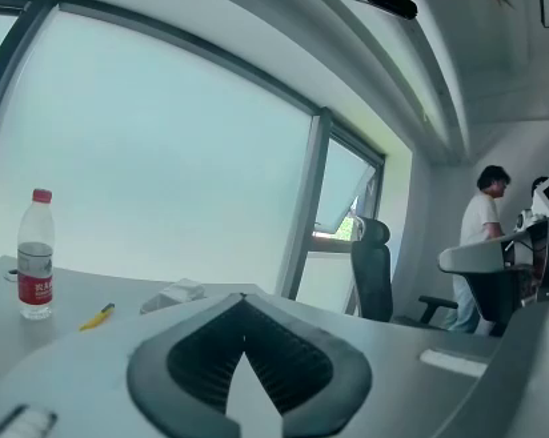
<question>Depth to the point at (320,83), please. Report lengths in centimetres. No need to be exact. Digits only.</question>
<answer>95</answer>
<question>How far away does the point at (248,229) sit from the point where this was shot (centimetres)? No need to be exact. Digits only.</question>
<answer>111</answer>
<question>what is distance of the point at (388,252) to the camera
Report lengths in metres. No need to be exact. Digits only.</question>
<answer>1.30</answer>
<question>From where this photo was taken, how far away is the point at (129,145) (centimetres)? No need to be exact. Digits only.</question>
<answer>67</answer>
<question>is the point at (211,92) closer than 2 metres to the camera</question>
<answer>yes</answer>
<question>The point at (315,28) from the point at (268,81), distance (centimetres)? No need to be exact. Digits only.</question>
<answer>37</answer>
